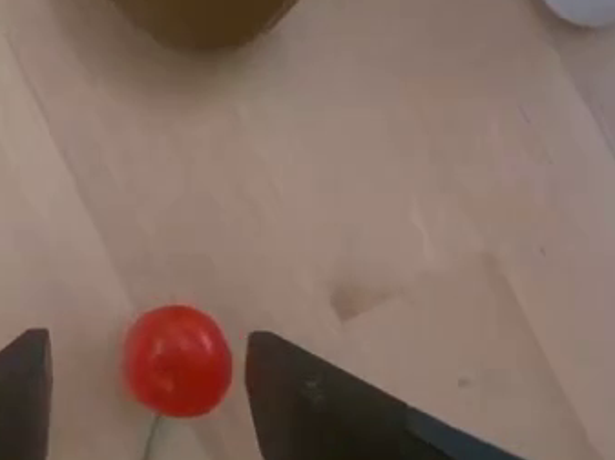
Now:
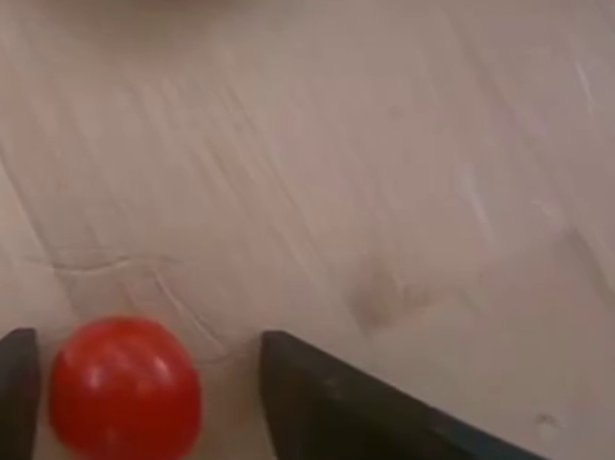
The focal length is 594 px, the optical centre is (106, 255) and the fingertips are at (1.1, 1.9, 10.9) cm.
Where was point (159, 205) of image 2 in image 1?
[194, 226]
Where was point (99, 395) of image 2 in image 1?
[162, 357]
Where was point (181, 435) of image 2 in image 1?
[217, 389]
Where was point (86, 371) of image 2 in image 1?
[151, 342]
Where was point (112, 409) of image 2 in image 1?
[171, 367]
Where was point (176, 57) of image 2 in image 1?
[209, 118]
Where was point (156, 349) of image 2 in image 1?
[200, 327]
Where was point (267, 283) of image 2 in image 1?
[272, 283]
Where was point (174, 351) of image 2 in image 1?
[212, 328]
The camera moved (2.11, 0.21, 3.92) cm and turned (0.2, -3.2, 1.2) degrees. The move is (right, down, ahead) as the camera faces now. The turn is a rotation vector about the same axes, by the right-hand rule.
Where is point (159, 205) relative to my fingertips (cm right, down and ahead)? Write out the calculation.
Same point in image 1: (194, 226)
Lens distortion: small
Without the rotation = (194, 226) rotated by (-0.2, 3.2, -1.2) degrees = (228, 226)
Disparity in x = 228 - 159 = 69 px
Pixels from centre = 228 - 106 = 122 px
Depth = (focal length * move right - pixels from centre * move ahead) / disparity = (594 * 2.11 - 122 * 3.92) / 69 = (1253.34 - 478.24) / 69 = 775.1 / 69 = 11.2 cm
Right of the camera = (x - centre x) * depth / focal length = (159 - 106) * 11.2 / 594 = 1.0 cm
Down from the camera = (y - centre y) * depth / focal length = (205 - 255) * 11.2 / 594 = -0.9 cm
Offset = (right, down, depth) - fingertips = (1.0, -0.9, 11.2) - (1.1, 1.9, 10.9) = (-0.1, -2.8, 0.3) cm
Would the fingertips close on that exact spot? no
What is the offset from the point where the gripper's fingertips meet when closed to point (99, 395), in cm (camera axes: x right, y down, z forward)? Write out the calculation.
Same point in image 1: (162, 357)
Lens distortion: small
Without the rotation = (162, 357) rotated by (-0.2, 3.2, -1.2) degrees = (198, 358)
Disparity in x = 198 - 99 = 99 px
Pixels from centre = 198 - 106 = 92 px
Depth = (focal length * move right - pixels from centre * move ahead) / disparity = (594 * 2.11 - 92 * 3.92) / 99 = (1253.34 - 360.64) / 99 = 892.7 / 99 = 9.0 cm
Right of the camera = (x - centre x) * depth / focal length = (99 - 106) * 9.0 / 594 = -0.1 cm
Down from the camera = (y - centre y) * depth / focal length = (395 - 255) * 9.0 / 594 = 2.1 cm
Offset = (right, down, depth) - fingertips = (-0.1, 2.1, 9.0) - (1.1, 1.9, 10.9) = (-1.2, 0.2, -1.9) cm
Would the fingertips close on that exact spot? yes
